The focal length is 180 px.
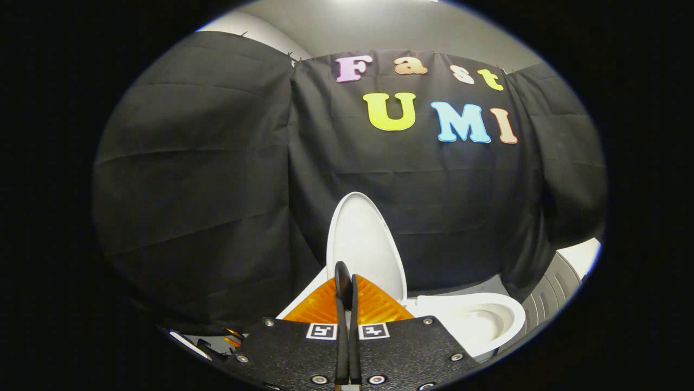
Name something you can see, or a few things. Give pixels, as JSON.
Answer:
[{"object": "dark speckled mounting plate", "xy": [292, 352]}, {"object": "grey ribbed panel", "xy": [553, 288]}]

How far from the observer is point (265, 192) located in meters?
0.857

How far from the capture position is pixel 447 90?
803 millimetres

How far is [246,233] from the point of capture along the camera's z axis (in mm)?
741

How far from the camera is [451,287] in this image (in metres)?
1.050

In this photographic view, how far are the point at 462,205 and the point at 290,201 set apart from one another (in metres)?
1.039

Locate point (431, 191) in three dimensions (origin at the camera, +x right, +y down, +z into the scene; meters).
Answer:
(0.445, -0.069, 0.941)

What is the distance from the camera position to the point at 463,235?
0.957 meters

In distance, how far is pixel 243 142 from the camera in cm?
70.5

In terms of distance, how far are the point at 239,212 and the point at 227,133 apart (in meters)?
0.428

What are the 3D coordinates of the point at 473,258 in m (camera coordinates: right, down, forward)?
(0.834, 0.448, 0.980)

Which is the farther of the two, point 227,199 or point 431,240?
point 431,240

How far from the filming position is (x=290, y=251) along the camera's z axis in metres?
1.008

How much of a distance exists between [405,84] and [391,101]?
18.6 cm

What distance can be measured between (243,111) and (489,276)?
206.3cm

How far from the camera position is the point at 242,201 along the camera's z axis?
723mm

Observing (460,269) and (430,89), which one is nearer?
(430,89)
